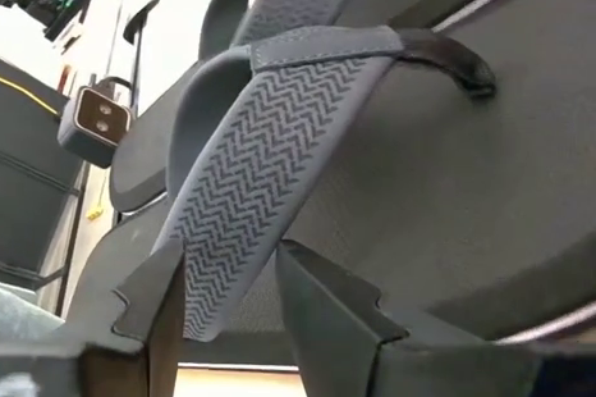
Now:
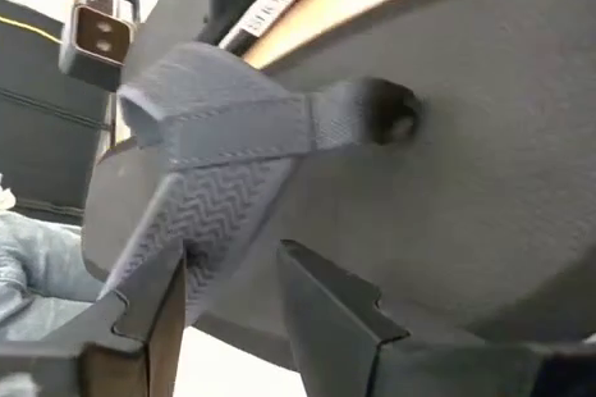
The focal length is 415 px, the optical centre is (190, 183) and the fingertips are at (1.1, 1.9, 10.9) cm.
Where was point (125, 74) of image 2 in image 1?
[120, 155]
